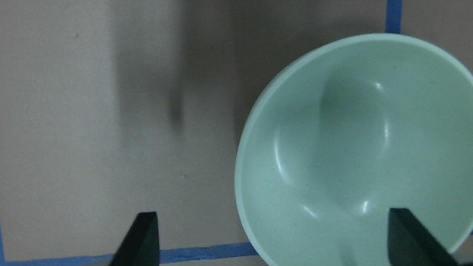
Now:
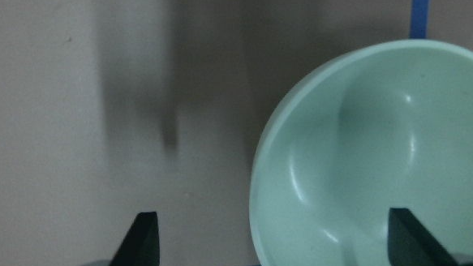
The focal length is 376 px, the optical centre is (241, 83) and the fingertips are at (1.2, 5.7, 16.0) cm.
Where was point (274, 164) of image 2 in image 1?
[260, 147]
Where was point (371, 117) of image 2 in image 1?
[349, 103]
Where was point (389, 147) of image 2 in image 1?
[366, 132]
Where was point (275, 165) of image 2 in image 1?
[261, 148]
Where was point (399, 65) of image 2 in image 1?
[372, 56]
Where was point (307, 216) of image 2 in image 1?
[291, 195]
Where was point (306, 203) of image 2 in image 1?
[290, 184]
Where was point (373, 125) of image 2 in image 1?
[351, 111]
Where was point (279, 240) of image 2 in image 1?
[263, 215]
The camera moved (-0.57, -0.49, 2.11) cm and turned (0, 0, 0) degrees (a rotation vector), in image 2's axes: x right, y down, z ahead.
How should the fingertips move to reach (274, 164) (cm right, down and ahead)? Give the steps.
In image 1: (260, 147)
Lens distortion: small
Without the rotation = (260, 147) rotated by (0, 0, 0) degrees = (260, 147)
Shift in y = 147 - 164 = -17 px
Pixels from centre = 147 - 83 = 64 px
Depth = (focal length * move down - pixels from centre * move ahead) / shift = (376 * (-0.49) - 64 * 2.11) / (-17) = (-184.24 - 135.04) / (-17) = -319.28 / (-17) = 18.8 cm
Right of the camera = (x - centre x) * depth / focal length = (274 - 241) * 18.8 / 376 = 1.6 cm
Down from the camera = (y - centre y) * depth / focal length = (164 - 83) * 18.8 / 376 = 4.0 cm
Offset = (right, down, depth) - fingertips = (1.6, 4.0, 18.8) - (1.2, 5.7, 16.0) = (0.4, -1.7, 2.8) cm
Would the fingertips close on that exact spot? no
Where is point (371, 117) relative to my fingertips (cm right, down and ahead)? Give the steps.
In image 1: (349, 103)
Lens distortion: small
Without the rotation = (349, 103) rotated by (0, 0, 0) degrees = (349, 103)
Shift in x = 349 - 371 = -22 px
Pixels from centre = 349 - 241 = 108 px
Depth = (focal length * move right - pixels from centre * move ahead) / shift = (376 * (-0.57) - 108 * 2.11) / (-22) = (-214.32 - 227.88) / (-22) = -442.2 / (-22) = 20.1 cm
Right of the camera = (x - centre x) * depth / focal length = (371 - 241) * 20.1 / 376 = 6.9 cm
Down from the camera = (y - centre y) * depth / focal length = (117 - 83) * 20.1 / 376 = 1.8 cm
Offset = (right, down, depth) - fingertips = (6.9, 1.8, 20.1) - (1.2, 5.7, 16.0) = (5.7, -3.9, 4.1) cm
Would the fingertips close on that exact spot? no
